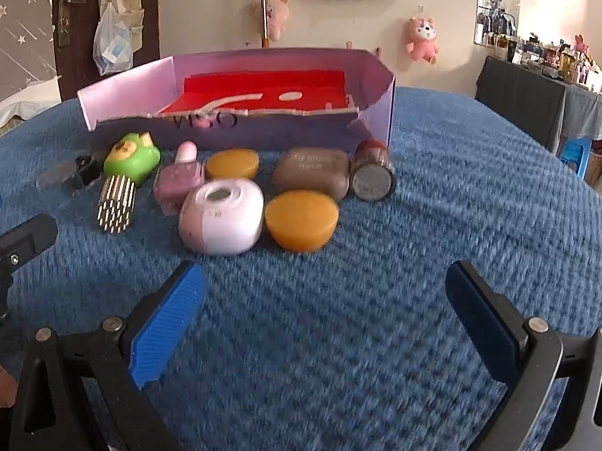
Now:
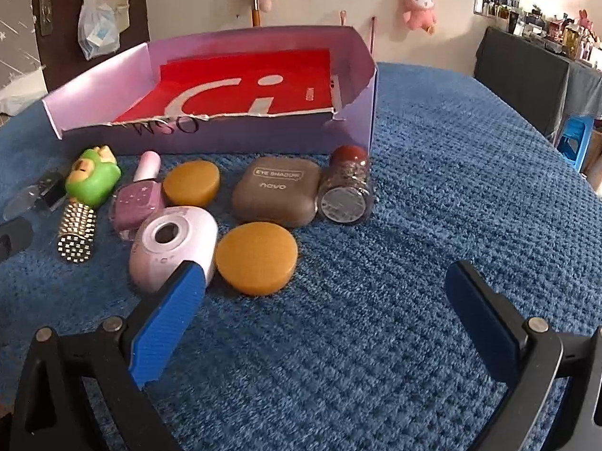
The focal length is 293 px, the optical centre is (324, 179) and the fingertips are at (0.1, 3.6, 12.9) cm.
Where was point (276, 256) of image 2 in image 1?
[321, 213]
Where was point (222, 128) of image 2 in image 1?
[258, 125]
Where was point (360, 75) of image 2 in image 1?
[377, 86]
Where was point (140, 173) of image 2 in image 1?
[181, 157]
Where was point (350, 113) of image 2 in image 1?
[371, 115]
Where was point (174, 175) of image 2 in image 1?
[216, 158]
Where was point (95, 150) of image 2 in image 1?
[136, 136]
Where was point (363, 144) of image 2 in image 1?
[383, 141]
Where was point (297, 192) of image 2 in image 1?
[331, 171]
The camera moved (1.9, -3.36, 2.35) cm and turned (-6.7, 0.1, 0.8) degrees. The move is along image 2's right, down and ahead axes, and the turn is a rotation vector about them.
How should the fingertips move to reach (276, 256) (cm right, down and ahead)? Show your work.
Match in image 1: (321, 213)
Lens distortion: small
Without the rotation = (321, 213) rotated by (6.7, -0.1, -0.8) degrees = (321, 179)
Disparity in y = 179 − 256 = -77 px
Pixels from centre = 179 − 179 = 0 px
Depth = (focal length × move down − pixels from centre × move ahead) ÷ disparity = (293 × (-3.36) − 0 × 2.35) ÷ (-77) = (-984.48 − 0) ÷ (-77) = -984.48 ÷ (-77) = 12.8 cm
Right of the camera ≈ -2.2 cm
Down from the camera ≈ 3.5 cm
From the fingertips = (right, down, depth) − fingertips = (-2.2, 3.5, 12.8) − (0.1, 3.6, 12.9) = (-2.3, -0.1, -0.1) cm
Between the fingers? maybe
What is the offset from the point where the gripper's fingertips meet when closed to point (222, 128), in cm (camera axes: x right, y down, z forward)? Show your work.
Match in image 1: (258, 125)
Lens distortion: small
Without the rotation = (258, 125) rotated by (6.7, -0.1, -0.8) degrees = (255, 90)
Disparity in y = 90 − 128 = -38 px
Pixels from centre = 90 − 179 = -89 px
Depth = (focal length × move down − pixels from centre × move ahead) ÷ disparity = (293 × (-3.36) − (-89) × 2.35) ÷ (-38) = (-984.48 − (-209.15)) ÷ (-38) = -775.33 ÷ (-38) = 20.4 cm
Right of the camera ≈ -7.5 cm
Down from the camera ≈ -3.7 cm
From the fingertips = (right, down, depth) − fingertips = (-7.5, -3.7, 20.4) − (0.1, 3.6, 12.9) = (-7.6, -7.3, 7.5) cm
Between the fingers? no
